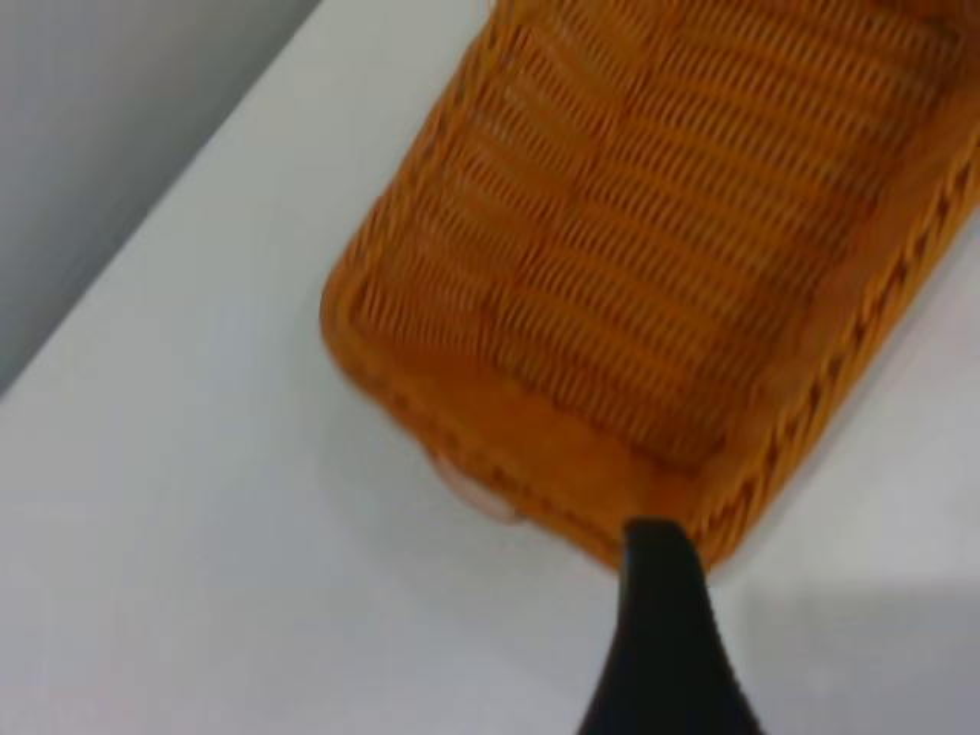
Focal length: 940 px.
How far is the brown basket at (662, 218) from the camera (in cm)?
38.1
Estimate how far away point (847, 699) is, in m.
0.35
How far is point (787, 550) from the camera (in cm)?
36.9
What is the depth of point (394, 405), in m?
0.37
